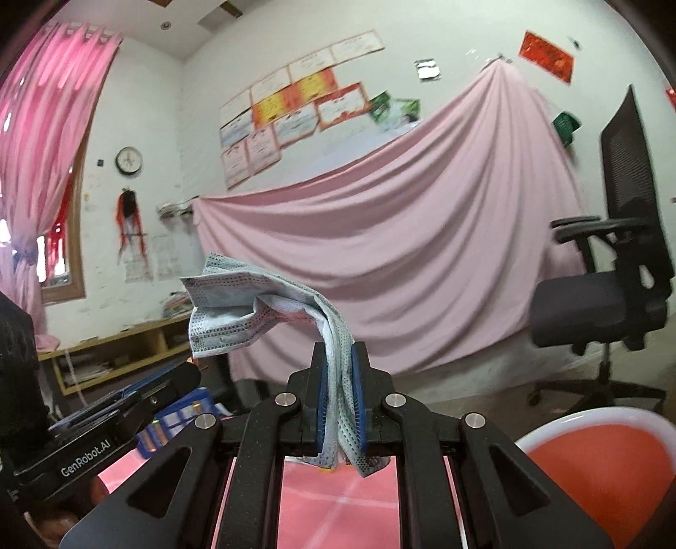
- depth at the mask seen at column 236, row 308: 12.8 cm.
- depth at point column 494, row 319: 89.5 cm.
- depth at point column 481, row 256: 89.4 cm.
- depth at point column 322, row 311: 12.1 cm.
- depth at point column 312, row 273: 112.9 cm.
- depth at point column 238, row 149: 132.0 cm.
